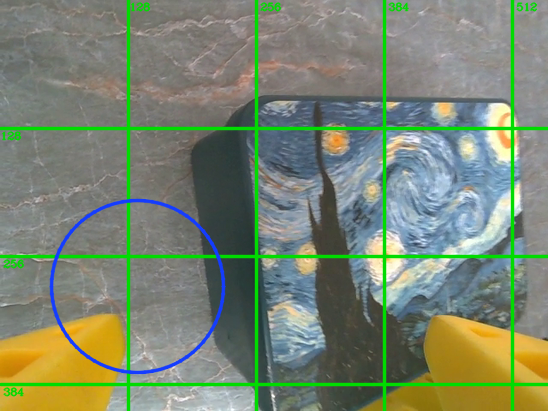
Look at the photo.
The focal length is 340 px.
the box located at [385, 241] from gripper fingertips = 7 cm
